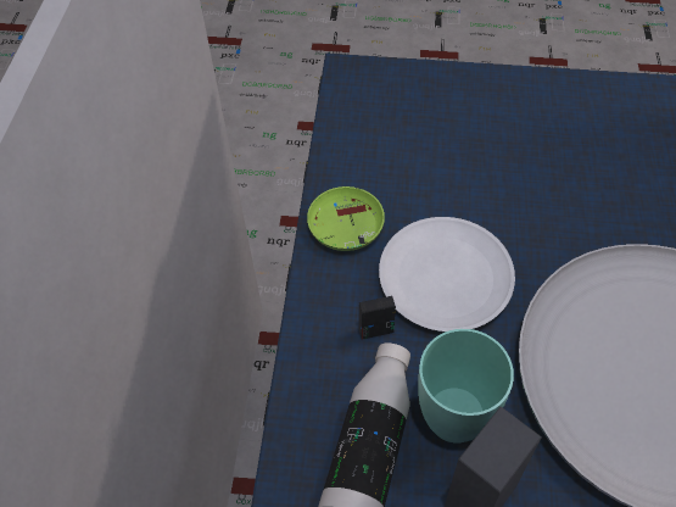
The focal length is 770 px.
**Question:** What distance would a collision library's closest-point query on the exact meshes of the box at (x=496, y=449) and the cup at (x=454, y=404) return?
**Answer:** 0.7 cm

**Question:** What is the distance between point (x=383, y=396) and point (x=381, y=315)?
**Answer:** 8.4 cm

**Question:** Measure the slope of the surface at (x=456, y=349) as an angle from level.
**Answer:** 87 deg

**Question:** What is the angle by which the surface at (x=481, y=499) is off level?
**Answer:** 90 deg

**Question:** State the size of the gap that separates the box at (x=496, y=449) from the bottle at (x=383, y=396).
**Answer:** 4.7 cm

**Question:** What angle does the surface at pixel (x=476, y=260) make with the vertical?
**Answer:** 90 deg

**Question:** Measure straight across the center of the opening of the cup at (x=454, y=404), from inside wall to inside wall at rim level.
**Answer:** 7.1 cm

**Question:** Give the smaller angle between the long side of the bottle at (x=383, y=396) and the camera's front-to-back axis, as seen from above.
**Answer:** 19 deg

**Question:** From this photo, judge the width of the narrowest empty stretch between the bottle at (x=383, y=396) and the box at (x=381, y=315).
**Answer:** 2.4 cm

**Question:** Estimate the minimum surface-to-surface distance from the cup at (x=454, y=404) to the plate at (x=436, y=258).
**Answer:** 4.7 cm

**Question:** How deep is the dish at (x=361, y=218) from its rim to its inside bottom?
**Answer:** 1.4 cm

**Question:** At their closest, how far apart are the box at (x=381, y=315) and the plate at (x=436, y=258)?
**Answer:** 0.9 cm

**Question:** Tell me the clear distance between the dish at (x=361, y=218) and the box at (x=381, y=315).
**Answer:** 8.2 cm

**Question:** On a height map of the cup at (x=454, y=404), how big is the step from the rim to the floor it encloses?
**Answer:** 8.8 cm

